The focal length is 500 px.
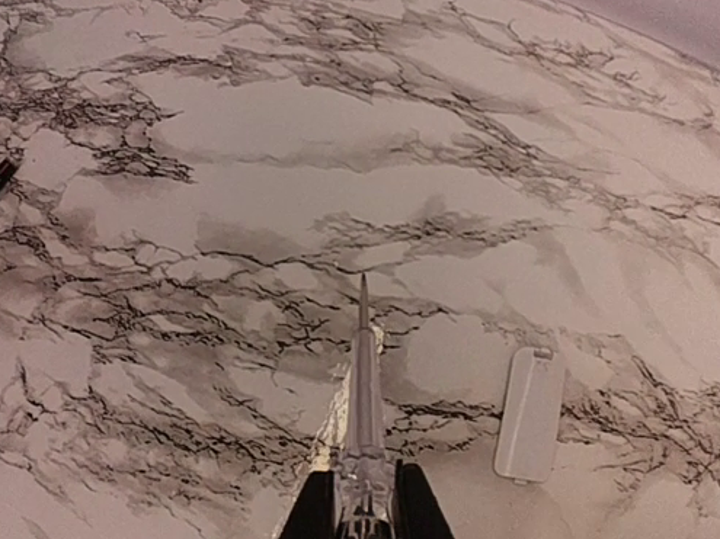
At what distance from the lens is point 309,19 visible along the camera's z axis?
1.121 feet

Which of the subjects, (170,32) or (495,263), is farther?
(170,32)

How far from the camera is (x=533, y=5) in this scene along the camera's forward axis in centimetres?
38.7

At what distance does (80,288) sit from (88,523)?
0.114 metres

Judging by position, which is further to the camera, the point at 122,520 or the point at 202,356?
the point at 202,356

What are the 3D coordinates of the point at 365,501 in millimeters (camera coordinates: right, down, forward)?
(1, 43, 87)

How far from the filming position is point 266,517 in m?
0.185

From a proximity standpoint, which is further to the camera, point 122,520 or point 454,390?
point 454,390

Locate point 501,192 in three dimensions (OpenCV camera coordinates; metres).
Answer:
(0.080, -0.043, 0.276)

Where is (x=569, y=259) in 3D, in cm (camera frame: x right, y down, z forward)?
(11.4, -0.4, 25.8)

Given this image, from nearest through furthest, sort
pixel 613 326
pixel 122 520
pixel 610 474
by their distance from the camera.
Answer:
pixel 122 520 < pixel 610 474 < pixel 613 326

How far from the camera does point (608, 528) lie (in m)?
0.190

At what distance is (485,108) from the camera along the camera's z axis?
12.15 inches

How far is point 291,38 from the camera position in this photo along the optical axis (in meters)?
0.329

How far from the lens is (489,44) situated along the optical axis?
13.65 inches

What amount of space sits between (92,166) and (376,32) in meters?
0.219

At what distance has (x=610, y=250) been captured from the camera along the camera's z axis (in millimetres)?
263

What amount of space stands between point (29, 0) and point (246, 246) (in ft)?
1.175

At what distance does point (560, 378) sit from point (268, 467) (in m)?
0.136

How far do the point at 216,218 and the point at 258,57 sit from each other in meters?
0.135

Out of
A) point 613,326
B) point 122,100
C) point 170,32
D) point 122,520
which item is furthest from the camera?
point 170,32

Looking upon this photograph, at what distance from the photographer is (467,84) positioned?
1.046 ft

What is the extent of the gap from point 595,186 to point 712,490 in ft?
0.627
